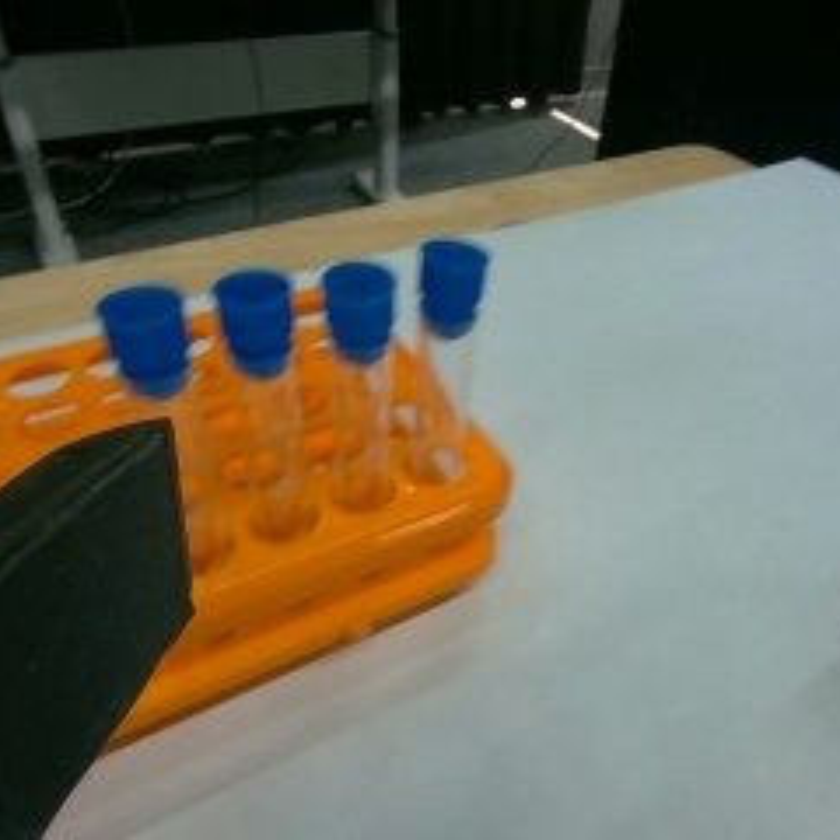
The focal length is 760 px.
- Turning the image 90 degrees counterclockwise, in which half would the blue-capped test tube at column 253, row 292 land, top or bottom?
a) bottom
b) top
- a
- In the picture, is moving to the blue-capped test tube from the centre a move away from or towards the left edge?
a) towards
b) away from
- a
